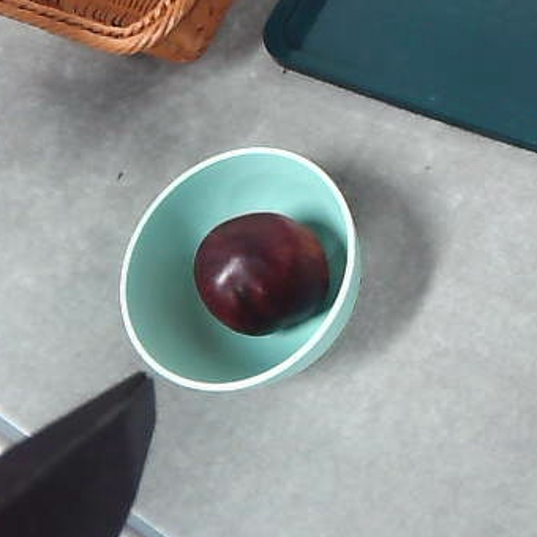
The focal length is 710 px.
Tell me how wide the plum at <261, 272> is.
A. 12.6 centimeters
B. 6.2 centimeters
B.
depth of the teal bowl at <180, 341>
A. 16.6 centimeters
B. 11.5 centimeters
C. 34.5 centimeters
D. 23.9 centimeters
C.
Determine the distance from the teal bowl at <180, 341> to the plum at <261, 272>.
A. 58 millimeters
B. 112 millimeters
A.
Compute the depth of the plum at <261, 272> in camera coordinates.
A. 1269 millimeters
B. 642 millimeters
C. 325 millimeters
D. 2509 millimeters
C.
